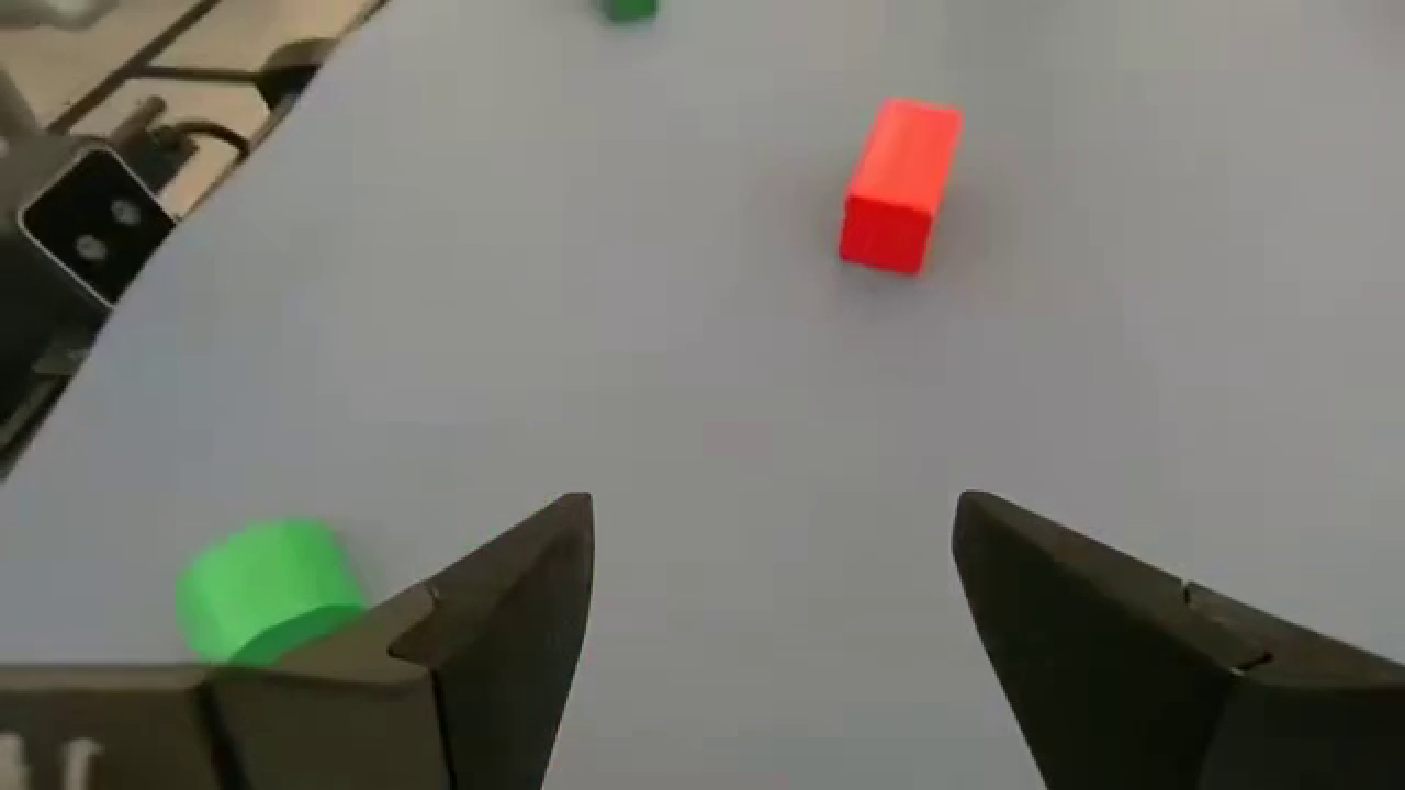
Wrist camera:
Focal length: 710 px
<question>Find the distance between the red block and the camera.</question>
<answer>244mm</answer>
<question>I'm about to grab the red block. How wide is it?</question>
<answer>28mm</answer>
